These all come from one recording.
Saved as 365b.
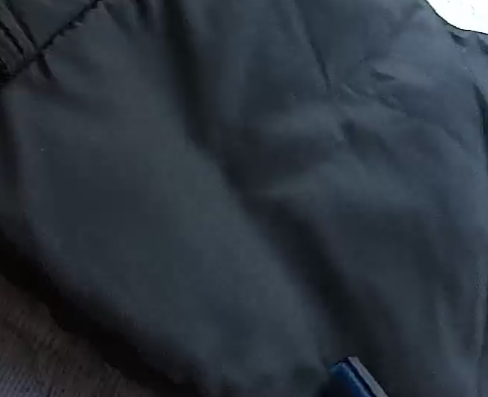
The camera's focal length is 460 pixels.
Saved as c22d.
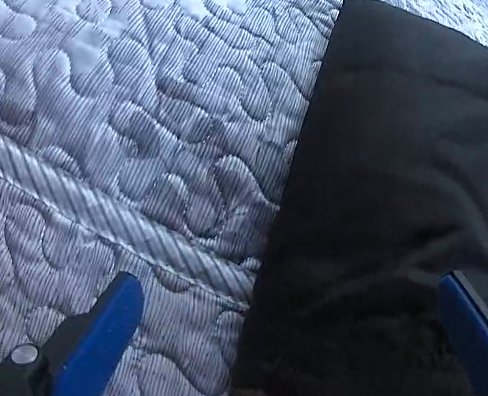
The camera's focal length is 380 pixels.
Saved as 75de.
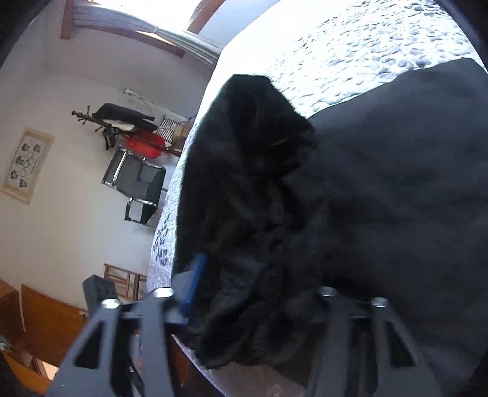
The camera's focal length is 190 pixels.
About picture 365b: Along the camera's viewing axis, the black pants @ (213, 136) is 6.9 inches out.
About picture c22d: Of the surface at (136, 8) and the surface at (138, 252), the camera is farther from the surface at (136, 8).
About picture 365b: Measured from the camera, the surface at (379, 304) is 7.2 inches away.
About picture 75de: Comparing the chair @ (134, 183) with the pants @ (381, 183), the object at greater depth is the chair.
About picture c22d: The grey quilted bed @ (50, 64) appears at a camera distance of 6.2 inches.
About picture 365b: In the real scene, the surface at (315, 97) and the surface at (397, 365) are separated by 4.8 inches, point to point.
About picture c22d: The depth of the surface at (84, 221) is 5.9 inches.
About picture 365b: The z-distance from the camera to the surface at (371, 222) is 7.7 inches.
